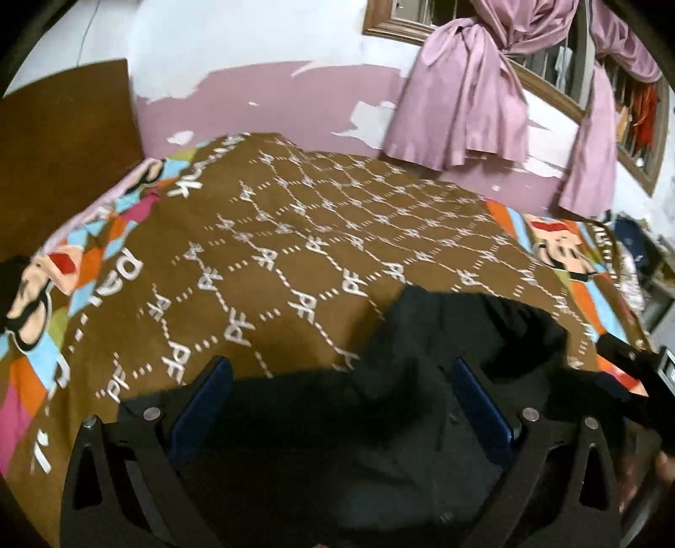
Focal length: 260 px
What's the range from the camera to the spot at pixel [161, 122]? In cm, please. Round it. 66 cm
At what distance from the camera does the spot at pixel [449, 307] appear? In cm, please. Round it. 23 cm
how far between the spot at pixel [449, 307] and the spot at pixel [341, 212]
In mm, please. 306 mm
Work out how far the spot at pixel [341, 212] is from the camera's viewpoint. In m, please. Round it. 0.47 m
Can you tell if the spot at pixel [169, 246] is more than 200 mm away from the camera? Yes
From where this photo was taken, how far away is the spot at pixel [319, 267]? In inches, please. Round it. 11 in
